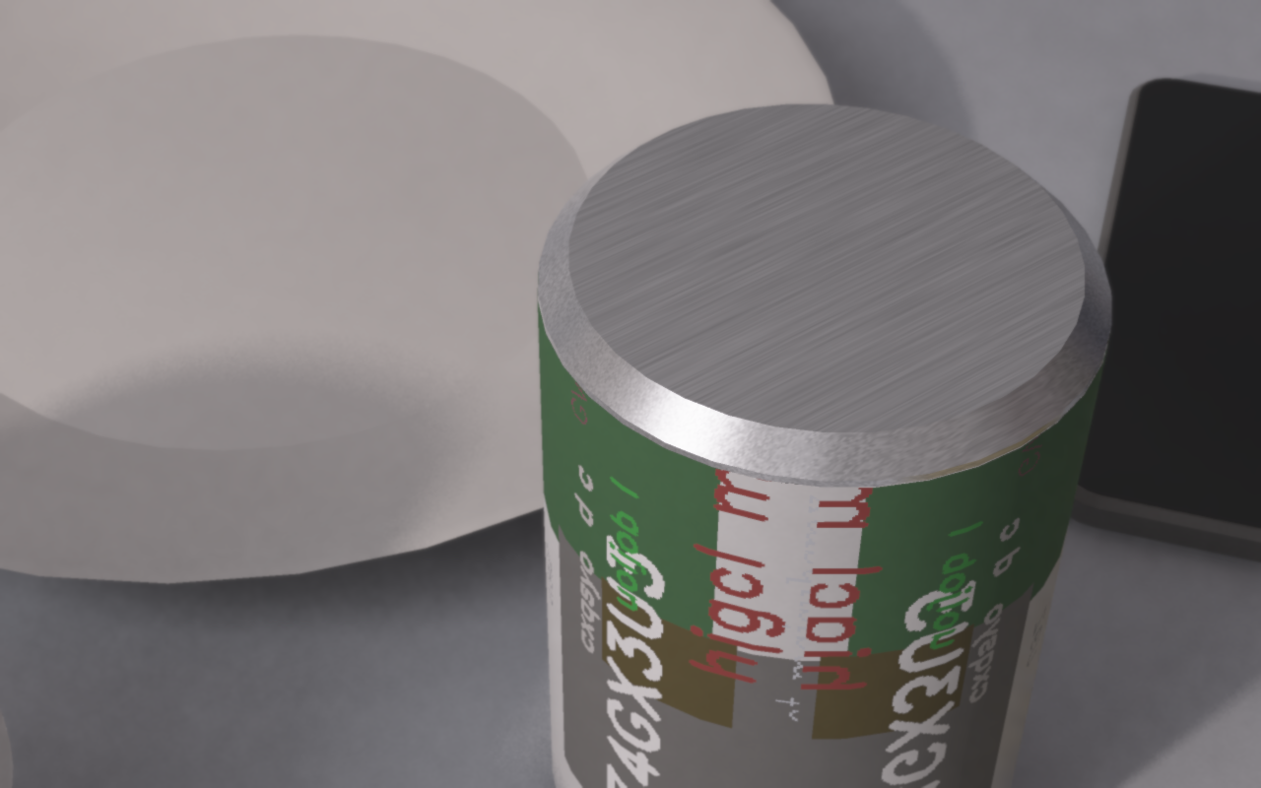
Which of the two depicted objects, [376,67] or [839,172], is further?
[376,67]

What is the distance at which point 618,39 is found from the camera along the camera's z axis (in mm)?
475

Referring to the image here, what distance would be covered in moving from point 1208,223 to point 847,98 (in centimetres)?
9.1

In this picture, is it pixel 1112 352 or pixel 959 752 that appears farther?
pixel 1112 352

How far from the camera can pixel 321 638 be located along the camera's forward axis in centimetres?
36.1

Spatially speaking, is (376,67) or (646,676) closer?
(646,676)

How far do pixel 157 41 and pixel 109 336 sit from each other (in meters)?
0.10

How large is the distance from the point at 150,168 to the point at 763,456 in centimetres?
24.9

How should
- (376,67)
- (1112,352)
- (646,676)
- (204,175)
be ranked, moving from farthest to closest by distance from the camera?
(376,67) > (204,175) > (1112,352) > (646,676)

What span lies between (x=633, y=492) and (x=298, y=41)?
26.4cm

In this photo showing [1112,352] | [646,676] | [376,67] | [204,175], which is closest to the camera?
[646,676]

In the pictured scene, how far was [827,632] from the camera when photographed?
10.25 inches

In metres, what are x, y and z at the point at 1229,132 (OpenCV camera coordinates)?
(0.132, -0.058, 0.458)

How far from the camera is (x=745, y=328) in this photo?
0.838 ft

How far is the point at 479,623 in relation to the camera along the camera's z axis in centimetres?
36.4

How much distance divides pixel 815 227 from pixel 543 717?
0.382 ft

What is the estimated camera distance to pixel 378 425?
395mm

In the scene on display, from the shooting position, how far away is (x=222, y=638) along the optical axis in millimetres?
361

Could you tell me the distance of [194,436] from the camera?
1.286 feet

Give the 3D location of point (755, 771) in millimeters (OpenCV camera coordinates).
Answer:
(17, 51, 281)

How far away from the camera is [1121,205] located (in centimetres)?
43.9

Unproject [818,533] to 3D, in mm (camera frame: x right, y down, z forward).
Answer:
(22, 17, 248)

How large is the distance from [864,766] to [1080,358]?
6.5 centimetres
